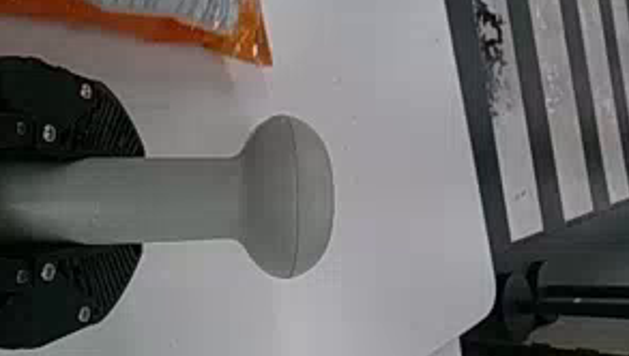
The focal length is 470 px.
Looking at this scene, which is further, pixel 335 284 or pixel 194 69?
pixel 335 284

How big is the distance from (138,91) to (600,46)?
171.80 inches

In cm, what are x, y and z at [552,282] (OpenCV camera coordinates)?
(130.0, 57.3, 259.3)

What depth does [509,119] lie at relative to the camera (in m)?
2.483

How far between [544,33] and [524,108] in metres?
0.688

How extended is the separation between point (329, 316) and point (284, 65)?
0.675ft

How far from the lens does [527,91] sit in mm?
2696

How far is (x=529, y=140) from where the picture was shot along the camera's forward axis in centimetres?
262.2

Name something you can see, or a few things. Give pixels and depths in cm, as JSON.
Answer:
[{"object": "scanner handle", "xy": [185, 200], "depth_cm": 19.9}]

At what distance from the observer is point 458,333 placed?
19.62 inches

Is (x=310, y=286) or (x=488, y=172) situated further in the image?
(x=488, y=172)

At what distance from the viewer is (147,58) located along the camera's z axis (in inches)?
11.64

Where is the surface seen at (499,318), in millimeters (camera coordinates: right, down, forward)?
(829, 636, 2116)

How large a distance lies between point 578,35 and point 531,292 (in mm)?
2117

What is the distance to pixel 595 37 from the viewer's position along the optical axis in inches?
148.24

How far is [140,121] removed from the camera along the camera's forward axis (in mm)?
285

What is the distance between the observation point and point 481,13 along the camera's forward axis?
2.433m

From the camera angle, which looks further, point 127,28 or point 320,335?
point 320,335
